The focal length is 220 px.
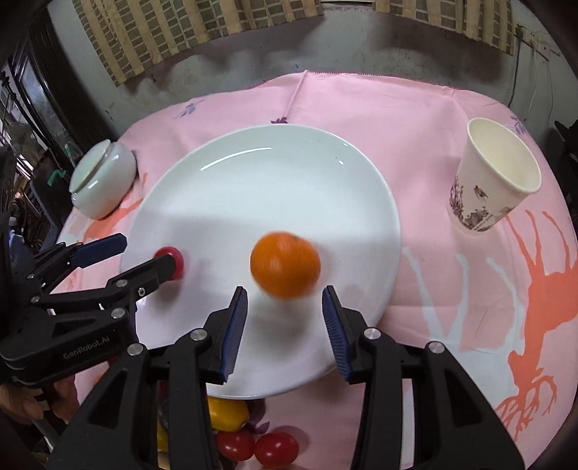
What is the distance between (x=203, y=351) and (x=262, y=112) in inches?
11.90

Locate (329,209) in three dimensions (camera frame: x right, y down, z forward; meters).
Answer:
(0.036, -0.023, 0.188)

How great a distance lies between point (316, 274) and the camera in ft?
0.465

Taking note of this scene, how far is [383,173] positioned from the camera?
0.192m

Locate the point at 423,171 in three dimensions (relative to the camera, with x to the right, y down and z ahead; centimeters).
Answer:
(13.5, -6.4, 18.2)

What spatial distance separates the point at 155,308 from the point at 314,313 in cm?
14.3

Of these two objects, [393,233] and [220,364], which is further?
[393,233]

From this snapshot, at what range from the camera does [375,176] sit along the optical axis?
0.163m

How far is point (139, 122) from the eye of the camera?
42.1 cm

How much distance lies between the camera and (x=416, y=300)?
5.49 inches

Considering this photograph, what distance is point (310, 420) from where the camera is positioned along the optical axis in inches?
4.61

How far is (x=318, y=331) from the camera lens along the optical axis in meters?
0.140

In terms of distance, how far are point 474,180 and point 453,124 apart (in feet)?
0.503

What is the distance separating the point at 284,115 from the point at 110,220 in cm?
30.4

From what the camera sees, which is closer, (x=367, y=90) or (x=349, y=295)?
(x=349, y=295)

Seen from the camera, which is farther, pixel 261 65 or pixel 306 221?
pixel 261 65

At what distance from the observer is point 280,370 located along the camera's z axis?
0.124 m
